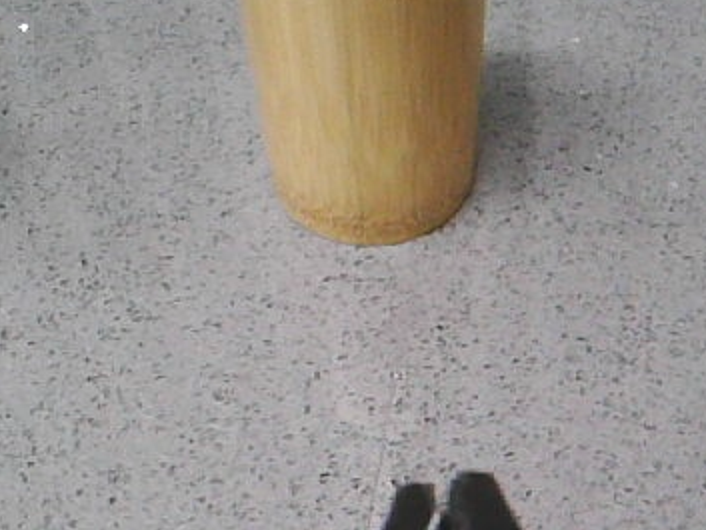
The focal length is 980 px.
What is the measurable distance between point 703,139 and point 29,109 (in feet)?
0.898

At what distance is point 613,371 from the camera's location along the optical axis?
32.2 centimetres

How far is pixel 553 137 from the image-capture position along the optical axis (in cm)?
39.6

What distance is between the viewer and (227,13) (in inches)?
17.85

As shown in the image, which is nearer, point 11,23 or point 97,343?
point 97,343

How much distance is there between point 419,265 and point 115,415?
11.5 cm

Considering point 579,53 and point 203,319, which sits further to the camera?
point 579,53

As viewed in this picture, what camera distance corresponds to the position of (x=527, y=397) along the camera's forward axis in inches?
12.48

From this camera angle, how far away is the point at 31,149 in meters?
0.401

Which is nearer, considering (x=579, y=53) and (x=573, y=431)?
(x=573, y=431)

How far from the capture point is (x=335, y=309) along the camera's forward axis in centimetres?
34.3

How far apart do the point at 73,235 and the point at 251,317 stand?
7.7cm

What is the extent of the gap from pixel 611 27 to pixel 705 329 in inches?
6.67

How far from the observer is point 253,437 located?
1.026 ft

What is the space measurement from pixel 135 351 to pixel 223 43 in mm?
164

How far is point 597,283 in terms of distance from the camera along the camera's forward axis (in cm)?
34.6

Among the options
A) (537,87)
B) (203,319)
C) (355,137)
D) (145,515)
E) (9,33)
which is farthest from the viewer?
(9,33)

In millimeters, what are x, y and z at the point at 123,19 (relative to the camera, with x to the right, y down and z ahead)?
(-101, -109, 452)

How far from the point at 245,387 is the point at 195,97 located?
146 mm

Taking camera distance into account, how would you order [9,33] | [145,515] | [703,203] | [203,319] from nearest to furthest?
[145,515]
[203,319]
[703,203]
[9,33]

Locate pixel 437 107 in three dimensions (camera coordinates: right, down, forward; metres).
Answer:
(0.027, -0.052, 0.321)

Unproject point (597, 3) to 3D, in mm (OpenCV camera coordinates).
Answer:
(113, -121, 451)

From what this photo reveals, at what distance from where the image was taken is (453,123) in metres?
0.333
